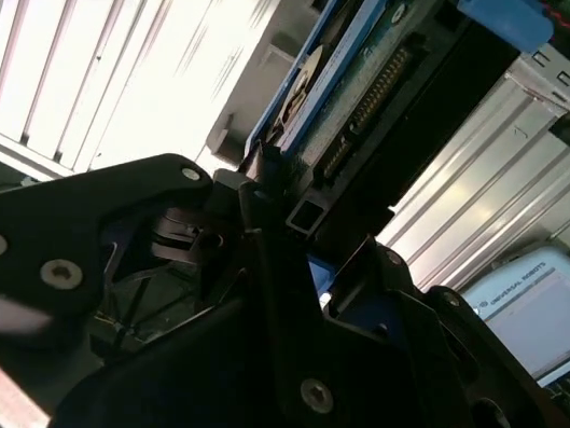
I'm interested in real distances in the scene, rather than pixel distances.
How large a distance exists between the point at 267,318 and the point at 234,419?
0.058 feet

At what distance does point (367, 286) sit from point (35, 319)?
0.266 feet

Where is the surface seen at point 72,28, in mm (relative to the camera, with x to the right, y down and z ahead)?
(-213, -186, 421)

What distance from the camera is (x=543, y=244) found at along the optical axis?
516mm

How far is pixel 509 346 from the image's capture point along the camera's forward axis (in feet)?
1.92

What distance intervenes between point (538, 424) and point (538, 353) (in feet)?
2.01

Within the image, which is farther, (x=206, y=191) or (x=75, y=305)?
(x=206, y=191)

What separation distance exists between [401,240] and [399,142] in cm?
45.7

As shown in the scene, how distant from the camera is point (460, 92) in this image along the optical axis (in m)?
0.10

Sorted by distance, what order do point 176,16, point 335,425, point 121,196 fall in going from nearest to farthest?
point 335,425, point 121,196, point 176,16

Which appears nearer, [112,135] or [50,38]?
[50,38]

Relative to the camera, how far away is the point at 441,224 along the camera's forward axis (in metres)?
0.53

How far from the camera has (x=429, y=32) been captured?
0.314 ft

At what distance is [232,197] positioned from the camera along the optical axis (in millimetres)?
117

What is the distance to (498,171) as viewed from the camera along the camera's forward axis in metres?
0.49

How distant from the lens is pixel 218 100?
456 mm

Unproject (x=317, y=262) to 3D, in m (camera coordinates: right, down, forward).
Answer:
(0.009, 0.014, 0.125)

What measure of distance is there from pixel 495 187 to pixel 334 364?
493mm

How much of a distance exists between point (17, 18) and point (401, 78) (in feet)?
1.52

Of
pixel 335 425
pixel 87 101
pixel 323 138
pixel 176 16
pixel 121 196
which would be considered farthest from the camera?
pixel 87 101

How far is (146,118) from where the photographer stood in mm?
469

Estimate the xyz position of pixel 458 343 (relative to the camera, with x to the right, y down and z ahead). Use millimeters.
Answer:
(43, 32, 106)

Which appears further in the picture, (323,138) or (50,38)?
(50,38)
